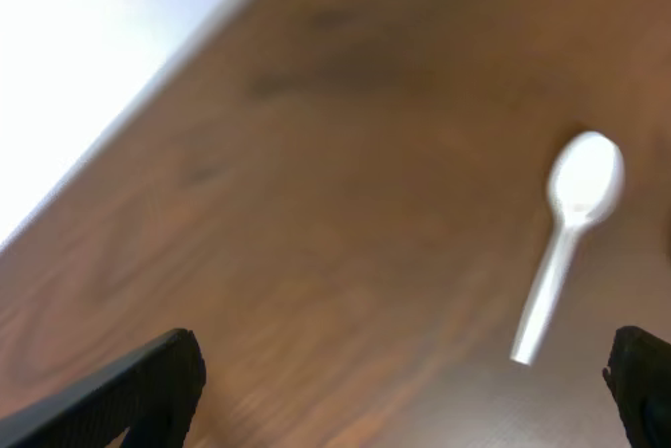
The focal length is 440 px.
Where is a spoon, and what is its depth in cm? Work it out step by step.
Position in the image: (584, 184)
Edges: (525, 364), (600, 136)
Apparent span = √((600 − 525)² + (364 − 136)²) = 240 px
Physical span ≈ 17.2 cm
Distance from the camera = focal length × physical span ÷ apparent span = 440 × 17.2 ÷ 240 = 31.5 cm
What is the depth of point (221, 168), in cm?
37.5
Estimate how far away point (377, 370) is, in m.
0.329
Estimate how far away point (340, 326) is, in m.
0.339
